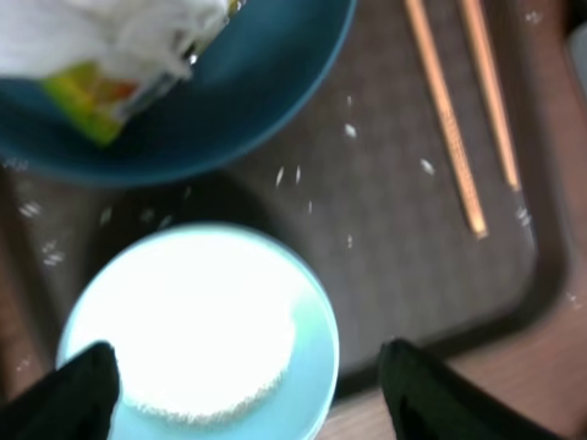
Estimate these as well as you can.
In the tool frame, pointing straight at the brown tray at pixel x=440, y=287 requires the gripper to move down.
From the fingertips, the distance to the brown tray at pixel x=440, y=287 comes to 0.180 metres.
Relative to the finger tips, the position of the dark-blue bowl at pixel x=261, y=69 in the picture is higher.
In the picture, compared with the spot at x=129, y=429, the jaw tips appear higher.
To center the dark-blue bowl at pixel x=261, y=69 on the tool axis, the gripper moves 0.008 metres right and 0.053 metres up.
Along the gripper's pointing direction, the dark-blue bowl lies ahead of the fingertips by 0.137 metres.
